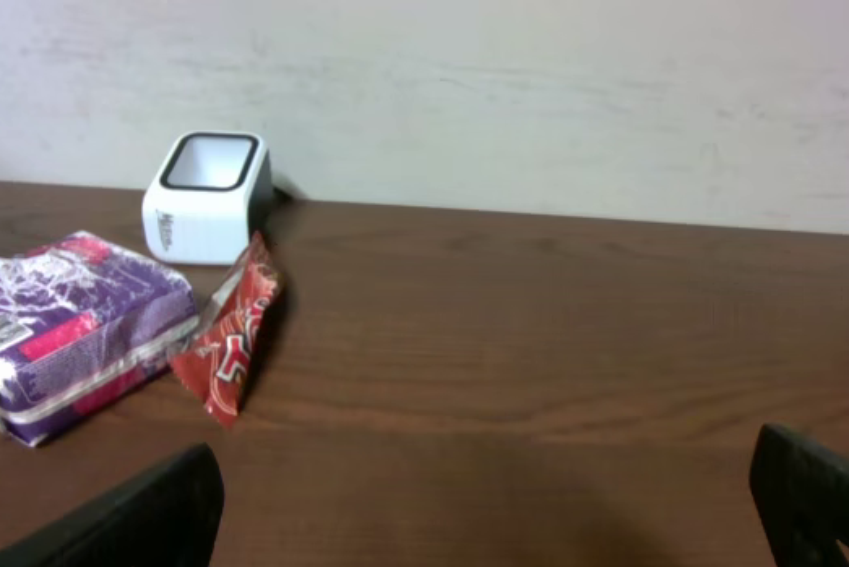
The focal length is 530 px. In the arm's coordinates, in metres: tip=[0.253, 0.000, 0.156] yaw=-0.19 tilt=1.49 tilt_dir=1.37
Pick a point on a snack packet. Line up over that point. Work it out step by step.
Snack packet: pixel (210, 366)
Where the gripper would land: below the picture
Offset right in the picture ≈ -0.152 m
Offset up in the picture ≈ 0.188 m
Picture right, in the arm's axes = (cos(yaw), sin(yaw)) = (cos(-0.19), sin(-0.19)) = (0.982, -0.189)
Picture up, in the arm's axes = (-sin(yaw), cos(yaw)) = (0.189, 0.982)
Move = offset right * picture right + offset up * picture up = -0.152 * (0.982, -0.189) + 0.188 * (0.189, 0.982) = (-0.114, 0.213) m
Goal = tip + move = (0.253, 0.000) + (-0.114, 0.213) = (0.139, 0.213) m
Length of the move = sqrt((-0.114)^2 + 0.213^2) = 0.242 m
Lined up before moving (within 0.02 m)? 0.242 >= 0.02, so no
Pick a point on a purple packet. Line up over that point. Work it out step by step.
Purple packet: pixel (77, 311)
Where the gripper would land: below the picture
Offset right in the picture ≈ -0.225 m
Offset up in the picture ≈ 0.191 m
Picture right, in the arm's axes = (cos(yaw), sin(yaw)) = (cos(-0.19), sin(-0.19)) = (0.982, -0.189)
Picture up, in the arm's axes = (-sin(yaw), cos(yaw)) = (0.189, 0.982)
Move = offset right * picture right + offset up * picture up = -0.225 * (0.982, -0.189) + 0.191 * (0.189, 0.982) = (-0.185, 0.230) m
Goal = tip + move = (0.253, 0.000) + (-0.185, 0.230) = (0.068, 0.230) m
Length of the move = sqrt((-0.185)^2 + 0.230^2) = 0.295 m
Lined up before moving (within 0.02 m)? 0.295 >= 0.02, so no
